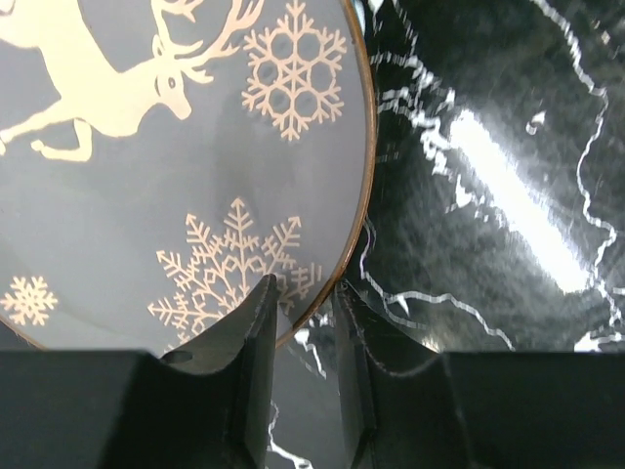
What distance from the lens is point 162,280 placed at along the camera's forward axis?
161 millimetres

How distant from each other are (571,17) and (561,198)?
0.202ft

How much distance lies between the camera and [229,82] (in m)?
0.135

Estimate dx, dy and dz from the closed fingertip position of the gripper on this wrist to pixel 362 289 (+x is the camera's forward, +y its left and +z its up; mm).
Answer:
(22, -24, -4)

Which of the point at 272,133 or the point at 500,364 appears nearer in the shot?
the point at 500,364

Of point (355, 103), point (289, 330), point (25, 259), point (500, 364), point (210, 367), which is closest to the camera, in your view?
point (500, 364)

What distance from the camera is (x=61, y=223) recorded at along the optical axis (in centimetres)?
16.4

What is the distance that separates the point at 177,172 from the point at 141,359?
0.414 feet

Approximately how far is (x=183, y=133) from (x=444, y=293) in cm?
12.5

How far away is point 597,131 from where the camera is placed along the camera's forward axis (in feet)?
0.438

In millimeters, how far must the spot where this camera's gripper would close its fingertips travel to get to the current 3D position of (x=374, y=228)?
38

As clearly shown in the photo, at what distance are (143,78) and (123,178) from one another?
0.132 feet

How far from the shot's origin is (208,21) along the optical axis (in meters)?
0.131

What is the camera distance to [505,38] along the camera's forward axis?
0.432 feet

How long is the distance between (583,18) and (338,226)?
0.350 ft

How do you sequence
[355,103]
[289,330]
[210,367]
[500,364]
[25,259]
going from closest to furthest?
[500,364] < [210,367] < [355,103] < [289,330] < [25,259]

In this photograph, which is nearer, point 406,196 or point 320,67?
point 320,67

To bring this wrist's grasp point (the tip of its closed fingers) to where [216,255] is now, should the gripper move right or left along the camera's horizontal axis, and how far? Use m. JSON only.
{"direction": "left", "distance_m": 0.037}

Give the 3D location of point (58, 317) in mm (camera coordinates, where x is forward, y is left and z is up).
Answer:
(174, 118, -36)

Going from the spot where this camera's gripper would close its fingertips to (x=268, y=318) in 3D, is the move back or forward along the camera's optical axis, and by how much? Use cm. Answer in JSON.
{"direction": "back", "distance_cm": 4.5}

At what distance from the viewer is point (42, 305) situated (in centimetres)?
17.3

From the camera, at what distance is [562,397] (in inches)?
1.25

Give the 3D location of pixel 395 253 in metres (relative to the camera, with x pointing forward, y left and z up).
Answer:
(0.163, -0.035, -0.007)

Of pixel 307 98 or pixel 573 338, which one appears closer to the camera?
pixel 307 98

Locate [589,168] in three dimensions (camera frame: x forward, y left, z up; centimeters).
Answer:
(13.7, -10.1, 2.5)

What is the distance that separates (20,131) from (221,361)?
0.151 meters

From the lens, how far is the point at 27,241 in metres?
0.167
